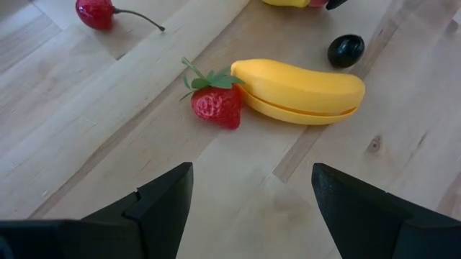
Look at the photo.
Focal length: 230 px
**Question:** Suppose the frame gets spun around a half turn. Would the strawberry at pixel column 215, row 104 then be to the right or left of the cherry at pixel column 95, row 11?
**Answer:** left

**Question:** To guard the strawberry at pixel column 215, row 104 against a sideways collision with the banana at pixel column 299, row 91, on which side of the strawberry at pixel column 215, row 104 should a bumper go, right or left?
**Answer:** right

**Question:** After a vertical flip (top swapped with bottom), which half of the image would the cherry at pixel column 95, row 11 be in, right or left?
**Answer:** left

